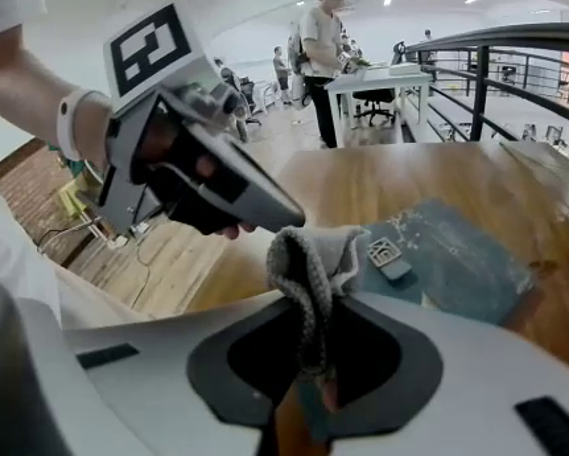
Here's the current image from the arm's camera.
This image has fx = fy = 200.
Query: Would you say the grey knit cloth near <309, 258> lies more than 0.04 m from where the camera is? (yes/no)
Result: yes
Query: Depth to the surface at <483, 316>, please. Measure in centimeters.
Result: 9.9 cm
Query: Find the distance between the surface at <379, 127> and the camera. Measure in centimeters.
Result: 228.5 cm
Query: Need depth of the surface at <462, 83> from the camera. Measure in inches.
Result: 85.3 in
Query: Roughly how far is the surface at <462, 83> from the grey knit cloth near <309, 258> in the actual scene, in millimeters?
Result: 4607 mm
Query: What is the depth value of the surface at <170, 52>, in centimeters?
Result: 8.1 cm
